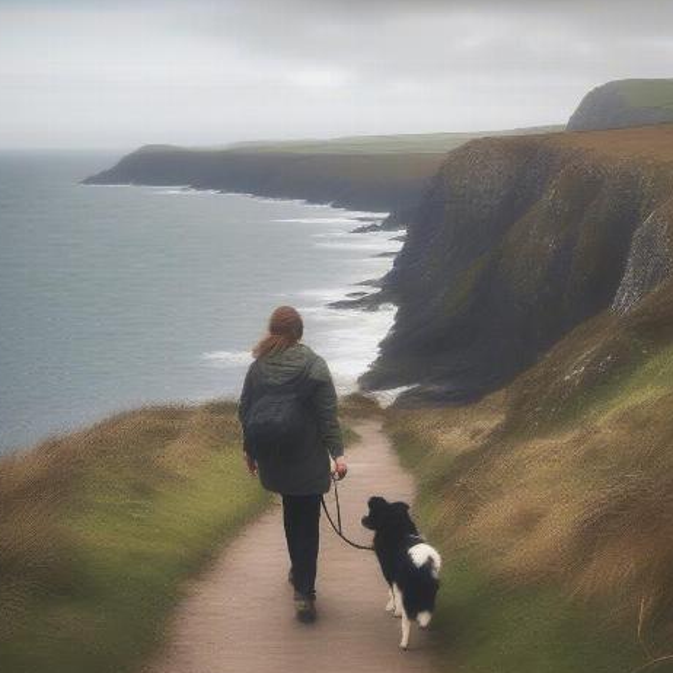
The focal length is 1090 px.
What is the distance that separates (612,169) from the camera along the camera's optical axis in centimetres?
4979

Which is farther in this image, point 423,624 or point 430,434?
point 430,434

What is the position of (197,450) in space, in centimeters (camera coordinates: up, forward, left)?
(-212, 2032, 257)

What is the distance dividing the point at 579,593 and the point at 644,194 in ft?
127

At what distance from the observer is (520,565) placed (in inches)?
396

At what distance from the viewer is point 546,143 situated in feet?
219

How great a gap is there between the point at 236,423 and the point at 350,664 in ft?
55.1

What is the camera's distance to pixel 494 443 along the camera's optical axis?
21610 mm

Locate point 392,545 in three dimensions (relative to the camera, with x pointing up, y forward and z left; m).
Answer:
(-1.85, 9.67, -0.50)

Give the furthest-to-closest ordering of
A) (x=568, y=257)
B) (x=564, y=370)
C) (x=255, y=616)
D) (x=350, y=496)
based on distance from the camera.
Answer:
(x=568, y=257)
(x=564, y=370)
(x=350, y=496)
(x=255, y=616)

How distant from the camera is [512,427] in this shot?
22377mm

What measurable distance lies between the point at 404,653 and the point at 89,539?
14.5 ft

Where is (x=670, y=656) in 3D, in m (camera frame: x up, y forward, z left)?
(-2.04, 6.91, -2.13)

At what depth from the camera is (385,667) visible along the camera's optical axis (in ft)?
29.1

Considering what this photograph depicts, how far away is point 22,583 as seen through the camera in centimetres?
981

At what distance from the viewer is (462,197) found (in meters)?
74.3

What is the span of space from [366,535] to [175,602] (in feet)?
17.7

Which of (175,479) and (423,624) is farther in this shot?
(175,479)

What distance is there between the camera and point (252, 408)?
9.64 metres

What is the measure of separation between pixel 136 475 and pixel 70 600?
20.1ft

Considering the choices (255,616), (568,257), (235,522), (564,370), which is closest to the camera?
(255,616)

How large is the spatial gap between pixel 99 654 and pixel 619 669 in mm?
4188

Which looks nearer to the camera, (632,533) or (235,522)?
(632,533)
